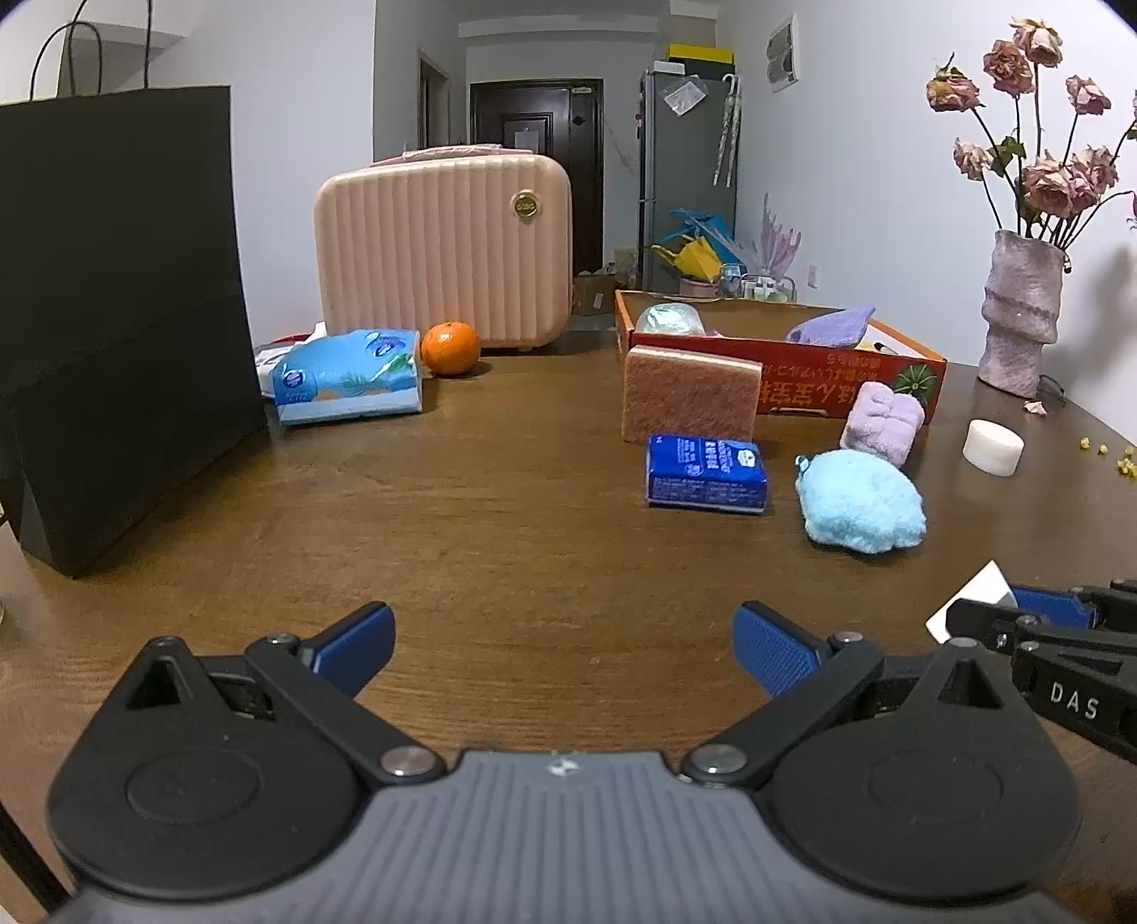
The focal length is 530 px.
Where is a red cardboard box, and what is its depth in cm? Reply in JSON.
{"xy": [803, 379], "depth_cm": 43.8}
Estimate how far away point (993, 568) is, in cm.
17.2
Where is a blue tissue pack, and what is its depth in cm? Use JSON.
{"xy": [696, 473], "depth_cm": 31.2}
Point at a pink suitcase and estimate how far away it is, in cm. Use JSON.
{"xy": [424, 239], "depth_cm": 53.9}
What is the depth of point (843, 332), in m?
0.416
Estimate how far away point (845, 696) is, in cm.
7.3
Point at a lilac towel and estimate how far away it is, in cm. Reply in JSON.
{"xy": [882, 425], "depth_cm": 34.9}
